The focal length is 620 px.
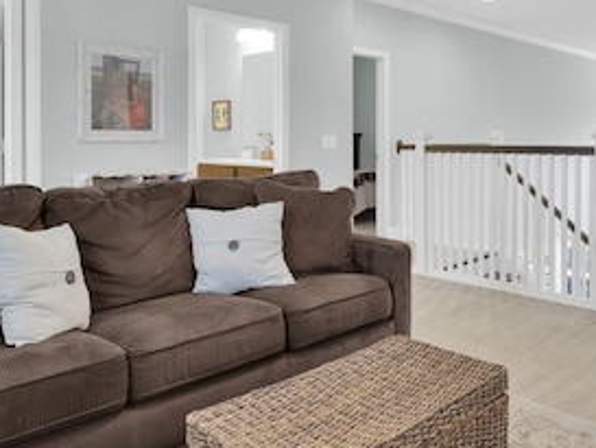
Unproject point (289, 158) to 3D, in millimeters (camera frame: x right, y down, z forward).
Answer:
(-44, -569, 5292)

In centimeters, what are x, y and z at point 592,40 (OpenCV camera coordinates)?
(447, -277, 848)

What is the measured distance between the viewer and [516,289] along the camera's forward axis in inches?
172

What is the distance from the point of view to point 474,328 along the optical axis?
365cm

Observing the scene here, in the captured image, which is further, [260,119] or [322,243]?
[260,119]

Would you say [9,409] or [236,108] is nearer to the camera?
[9,409]

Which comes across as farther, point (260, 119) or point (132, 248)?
point (260, 119)

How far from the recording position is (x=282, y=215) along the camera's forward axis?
2.96 meters

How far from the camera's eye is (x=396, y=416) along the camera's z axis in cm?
156

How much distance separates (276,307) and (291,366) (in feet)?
0.76

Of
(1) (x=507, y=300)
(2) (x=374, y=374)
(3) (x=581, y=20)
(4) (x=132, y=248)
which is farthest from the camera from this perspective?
(3) (x=581, y=20)

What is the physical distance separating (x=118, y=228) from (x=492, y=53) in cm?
650

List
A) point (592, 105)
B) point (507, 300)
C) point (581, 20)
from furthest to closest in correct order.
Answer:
point (592, 105) → point (581, 20) → point (507, 300)

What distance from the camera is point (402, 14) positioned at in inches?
258

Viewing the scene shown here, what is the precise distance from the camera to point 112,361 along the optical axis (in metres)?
2.04

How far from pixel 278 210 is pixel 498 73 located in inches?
239

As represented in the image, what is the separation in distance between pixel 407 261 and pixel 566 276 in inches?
79.5

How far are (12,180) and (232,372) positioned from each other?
2.59 metres

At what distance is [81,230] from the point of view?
2569 mm

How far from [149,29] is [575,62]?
25.0 feet

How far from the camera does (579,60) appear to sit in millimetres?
9501

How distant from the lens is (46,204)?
259cm

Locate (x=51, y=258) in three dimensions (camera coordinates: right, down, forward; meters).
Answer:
(-0.79, 0.10, 2.28)
